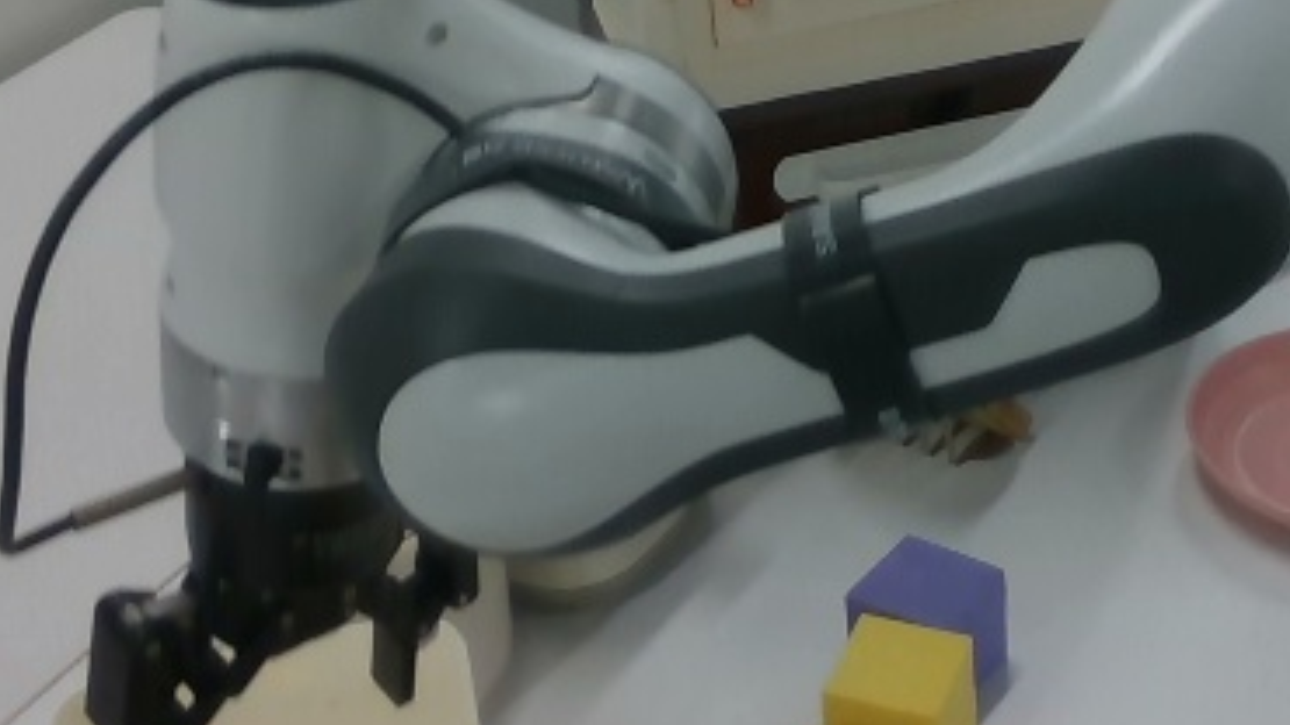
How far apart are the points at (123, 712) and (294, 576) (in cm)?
8.1
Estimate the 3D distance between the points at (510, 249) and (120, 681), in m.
0.272
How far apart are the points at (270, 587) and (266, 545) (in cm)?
1.9
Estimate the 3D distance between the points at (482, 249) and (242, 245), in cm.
10.5
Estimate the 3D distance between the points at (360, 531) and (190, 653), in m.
0.093
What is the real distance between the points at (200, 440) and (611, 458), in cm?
19.1
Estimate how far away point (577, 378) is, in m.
0.541
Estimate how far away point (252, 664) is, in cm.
75.3
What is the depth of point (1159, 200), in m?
0.522
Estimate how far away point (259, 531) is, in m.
0.705
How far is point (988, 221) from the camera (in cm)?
52.5
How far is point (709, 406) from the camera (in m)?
0.548
